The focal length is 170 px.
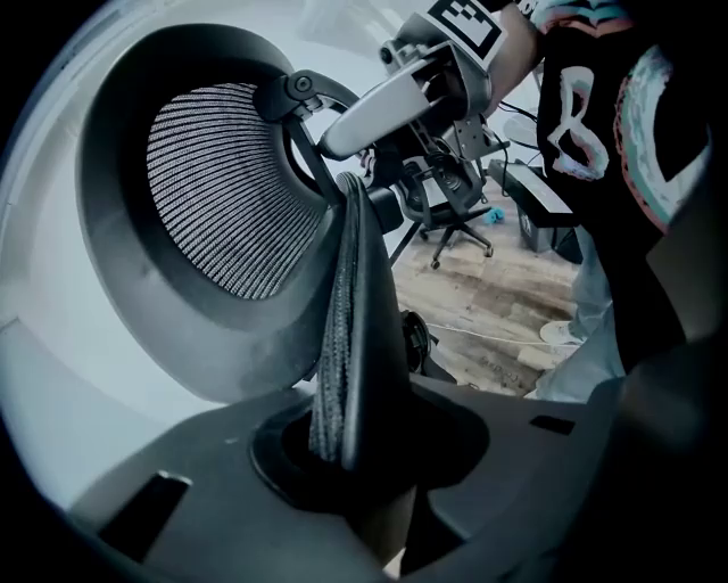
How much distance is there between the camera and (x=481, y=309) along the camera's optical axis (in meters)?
0.844

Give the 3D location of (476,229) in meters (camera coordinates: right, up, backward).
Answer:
(0.853, 0.457, -1.118)

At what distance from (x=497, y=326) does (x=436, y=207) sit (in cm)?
70.0

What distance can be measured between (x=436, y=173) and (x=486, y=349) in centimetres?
89.4

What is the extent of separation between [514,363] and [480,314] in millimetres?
312

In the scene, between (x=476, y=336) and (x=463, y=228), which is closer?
(x=476, y=336)

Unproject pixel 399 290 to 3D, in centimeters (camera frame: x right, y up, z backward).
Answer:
(28.1, -0.7, -128.8)

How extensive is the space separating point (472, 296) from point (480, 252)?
1.126 ft

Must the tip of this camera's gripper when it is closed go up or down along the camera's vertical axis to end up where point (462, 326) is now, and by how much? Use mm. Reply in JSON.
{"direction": "down", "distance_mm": 150}

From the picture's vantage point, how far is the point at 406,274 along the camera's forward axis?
1330 mm

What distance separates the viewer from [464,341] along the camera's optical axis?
81.9 centimetres

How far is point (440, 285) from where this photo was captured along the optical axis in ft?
3.578

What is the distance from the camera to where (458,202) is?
0.752m

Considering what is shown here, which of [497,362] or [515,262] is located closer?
[497,362]

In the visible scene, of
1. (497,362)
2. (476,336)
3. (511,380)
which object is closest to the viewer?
(511,380)

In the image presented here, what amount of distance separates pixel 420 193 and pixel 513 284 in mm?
720

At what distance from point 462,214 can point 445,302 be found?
0.524 meters

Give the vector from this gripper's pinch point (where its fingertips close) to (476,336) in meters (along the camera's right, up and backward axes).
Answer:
(0.589, -0.193, -0.684)

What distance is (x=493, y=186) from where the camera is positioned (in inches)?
46.95

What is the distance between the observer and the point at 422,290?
1.160 meters

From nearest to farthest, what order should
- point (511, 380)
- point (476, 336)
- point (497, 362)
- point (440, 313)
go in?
point (511, 380) < point (497, 362) < point (476, 336) < point (440, 313)

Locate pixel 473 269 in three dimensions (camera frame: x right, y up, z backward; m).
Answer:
(0.714, 0.133, -0.989)

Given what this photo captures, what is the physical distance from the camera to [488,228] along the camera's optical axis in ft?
3.448

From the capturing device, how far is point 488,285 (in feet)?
2.884

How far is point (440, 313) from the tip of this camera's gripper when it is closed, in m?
1.004

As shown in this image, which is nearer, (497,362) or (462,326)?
(497,362)
